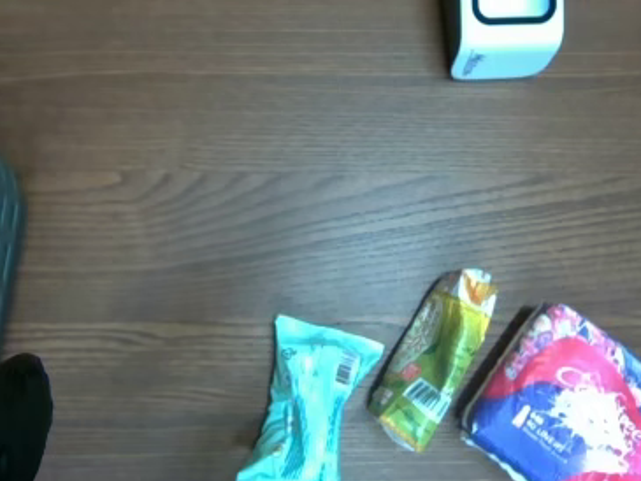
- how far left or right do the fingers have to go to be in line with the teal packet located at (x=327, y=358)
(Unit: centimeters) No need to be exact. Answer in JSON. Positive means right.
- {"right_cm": -1}
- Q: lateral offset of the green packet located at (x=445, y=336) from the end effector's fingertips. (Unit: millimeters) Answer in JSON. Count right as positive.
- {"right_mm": 76}
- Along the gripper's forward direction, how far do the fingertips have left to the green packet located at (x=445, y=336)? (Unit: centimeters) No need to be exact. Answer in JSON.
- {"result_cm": 26}
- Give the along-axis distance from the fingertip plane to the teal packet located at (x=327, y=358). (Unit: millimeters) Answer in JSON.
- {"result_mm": 259}
